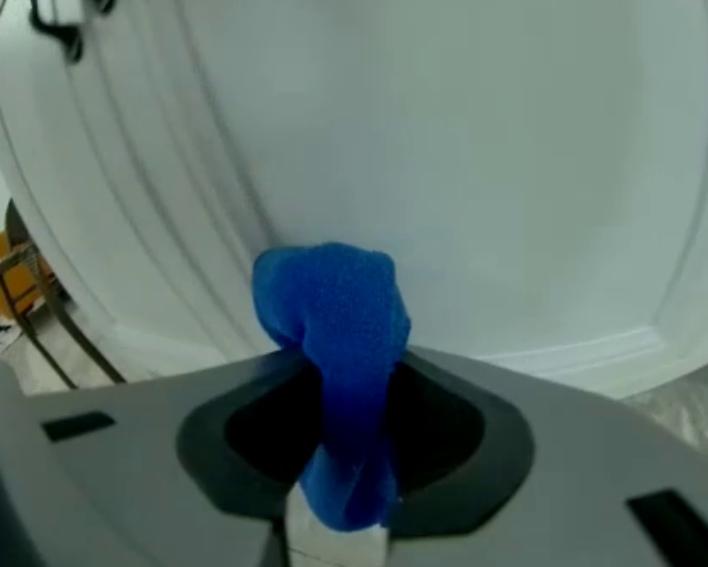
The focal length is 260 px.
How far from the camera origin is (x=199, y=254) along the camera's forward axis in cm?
13.4

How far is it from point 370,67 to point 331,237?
0.225 feet

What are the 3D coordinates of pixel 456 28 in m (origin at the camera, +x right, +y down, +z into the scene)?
(0.031, -0.074, 0.049)

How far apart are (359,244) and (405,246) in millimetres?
20

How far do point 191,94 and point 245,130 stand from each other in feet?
0.097

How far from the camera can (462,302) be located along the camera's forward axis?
0.122 m

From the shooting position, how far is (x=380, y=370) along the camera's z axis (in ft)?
0.295

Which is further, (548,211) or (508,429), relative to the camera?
(548,211)

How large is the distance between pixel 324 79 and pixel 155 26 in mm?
80

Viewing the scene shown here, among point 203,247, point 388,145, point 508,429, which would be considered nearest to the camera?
point 508,429

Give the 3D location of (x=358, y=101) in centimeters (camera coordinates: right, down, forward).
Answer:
(0.1, -5.9, 7.0)

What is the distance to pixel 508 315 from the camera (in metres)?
0.123

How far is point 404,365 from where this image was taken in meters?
0.090

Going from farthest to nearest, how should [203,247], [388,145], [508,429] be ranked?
1. [203,247]
2. [388,145]
3. [508,429]

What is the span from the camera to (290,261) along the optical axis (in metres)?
0.097

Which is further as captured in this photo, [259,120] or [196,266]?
[196,266]

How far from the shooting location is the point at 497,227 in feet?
0.302

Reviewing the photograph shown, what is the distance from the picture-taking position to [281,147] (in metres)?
0.085

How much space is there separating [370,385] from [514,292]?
8.0 centimetres

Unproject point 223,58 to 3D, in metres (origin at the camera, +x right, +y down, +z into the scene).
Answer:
(-0.049, -0.078, 0.064)

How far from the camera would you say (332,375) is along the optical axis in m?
0.089

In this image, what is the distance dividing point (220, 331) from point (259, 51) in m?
0.180

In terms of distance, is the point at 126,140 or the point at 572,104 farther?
the point at 126,140
